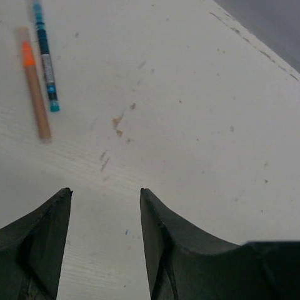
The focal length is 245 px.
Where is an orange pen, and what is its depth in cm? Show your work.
Location: (34, 90)
Edges: (20, 27), (46, 140)
Size in pixels = sqrt((46 - 20)**2 + (140 - 27)**2) = 116 px
Physical size ~ 12.0 cm
Distance from the camera = focal length * physical size / size in pixels = 245 * 12.0 / 116 = 25.3 cm
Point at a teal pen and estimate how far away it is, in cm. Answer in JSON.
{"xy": [46, 57], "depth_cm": 25.1}
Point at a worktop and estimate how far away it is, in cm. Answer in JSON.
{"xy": [197, 125], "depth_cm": 33.2}
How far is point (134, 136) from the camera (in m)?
0.296
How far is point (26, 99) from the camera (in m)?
0.250
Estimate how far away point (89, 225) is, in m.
0.272
